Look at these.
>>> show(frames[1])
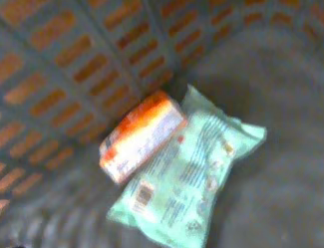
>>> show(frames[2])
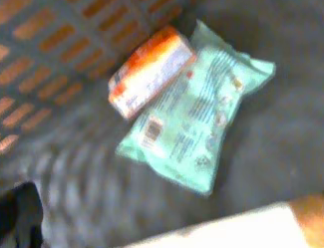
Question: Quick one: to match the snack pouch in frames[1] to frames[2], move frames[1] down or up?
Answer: Up

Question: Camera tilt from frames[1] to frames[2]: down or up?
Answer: Down

